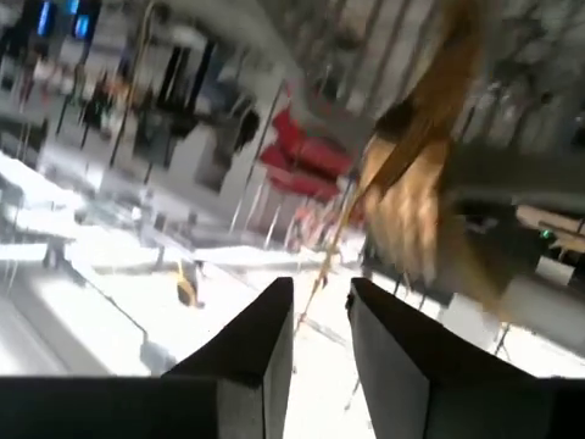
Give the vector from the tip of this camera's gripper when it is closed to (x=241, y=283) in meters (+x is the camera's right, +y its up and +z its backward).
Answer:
(-0.517, -0.621, -3.844)

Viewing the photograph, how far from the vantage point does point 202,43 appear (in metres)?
3.54

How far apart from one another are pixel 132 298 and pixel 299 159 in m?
2.10

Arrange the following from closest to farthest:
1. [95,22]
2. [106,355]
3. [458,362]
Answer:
1. [458,362]
2. [106,355]
3. [95,22]

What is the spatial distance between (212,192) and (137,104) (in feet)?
3.62

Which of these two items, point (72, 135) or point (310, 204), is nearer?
point (310, 204)

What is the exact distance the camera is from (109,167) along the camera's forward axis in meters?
4.00

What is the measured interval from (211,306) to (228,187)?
1223 mm

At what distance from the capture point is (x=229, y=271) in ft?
12.96

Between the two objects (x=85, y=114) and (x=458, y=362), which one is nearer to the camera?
(x=458, y=362)

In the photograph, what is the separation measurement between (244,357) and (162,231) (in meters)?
4.17

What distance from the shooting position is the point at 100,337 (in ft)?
11.48

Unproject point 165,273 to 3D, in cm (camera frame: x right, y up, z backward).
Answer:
(-131.9, -56.2, -407.4)

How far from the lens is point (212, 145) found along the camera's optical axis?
12.089ft

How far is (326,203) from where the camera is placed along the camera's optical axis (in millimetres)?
3549

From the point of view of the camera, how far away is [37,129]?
4140 millimetres

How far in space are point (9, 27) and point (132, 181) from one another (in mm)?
1926

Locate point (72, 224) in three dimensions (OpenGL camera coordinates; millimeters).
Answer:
(-2306, -58, -4105)

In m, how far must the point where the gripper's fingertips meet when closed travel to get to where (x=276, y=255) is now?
3.71

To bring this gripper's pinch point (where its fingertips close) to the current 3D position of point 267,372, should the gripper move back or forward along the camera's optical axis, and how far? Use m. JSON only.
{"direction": "back", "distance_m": 0.049}

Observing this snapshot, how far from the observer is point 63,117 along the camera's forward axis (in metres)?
4.02

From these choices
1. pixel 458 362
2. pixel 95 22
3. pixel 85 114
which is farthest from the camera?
pixel 85 114

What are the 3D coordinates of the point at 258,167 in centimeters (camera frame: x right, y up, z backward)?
(-30.8, 47.2, -362.7)

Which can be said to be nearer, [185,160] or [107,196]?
[185,160]

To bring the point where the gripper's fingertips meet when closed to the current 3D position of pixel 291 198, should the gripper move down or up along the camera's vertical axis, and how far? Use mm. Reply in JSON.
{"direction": "up", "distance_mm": 213}

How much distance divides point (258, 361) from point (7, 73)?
5.19 metres

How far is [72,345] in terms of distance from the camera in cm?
332.5
